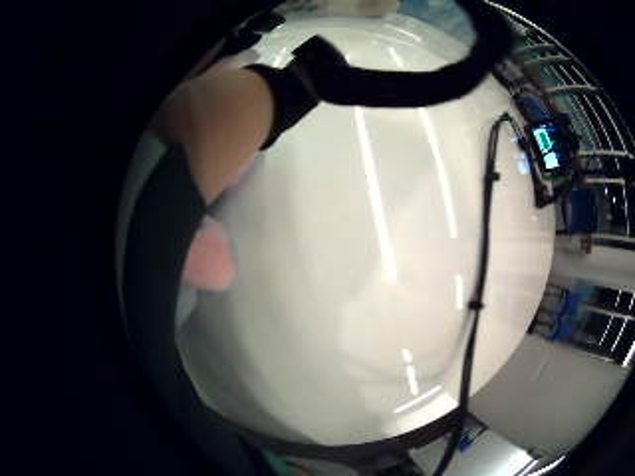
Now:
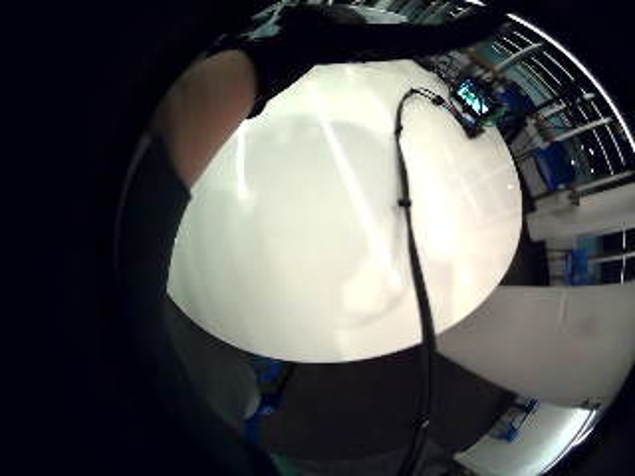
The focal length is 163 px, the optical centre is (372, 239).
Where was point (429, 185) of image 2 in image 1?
[489, 299]
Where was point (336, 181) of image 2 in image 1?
[393, 322]
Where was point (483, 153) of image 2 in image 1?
[539, 225]
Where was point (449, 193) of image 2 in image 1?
[501, 300]
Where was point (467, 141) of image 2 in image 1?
[533, 212]
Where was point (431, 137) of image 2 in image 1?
[511, 217]
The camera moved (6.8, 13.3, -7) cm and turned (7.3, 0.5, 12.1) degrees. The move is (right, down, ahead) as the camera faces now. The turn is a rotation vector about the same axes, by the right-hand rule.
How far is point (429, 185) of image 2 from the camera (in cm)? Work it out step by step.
Match in image 1: (489, 299)
Lens distortion: too large to triangulate
Depth ≈ 21.0 cm
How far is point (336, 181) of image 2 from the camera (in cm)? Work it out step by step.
Match in image 1: (393, 322)
Lens distortion: too large to triangulate
Depth ≈ 16.9 cm
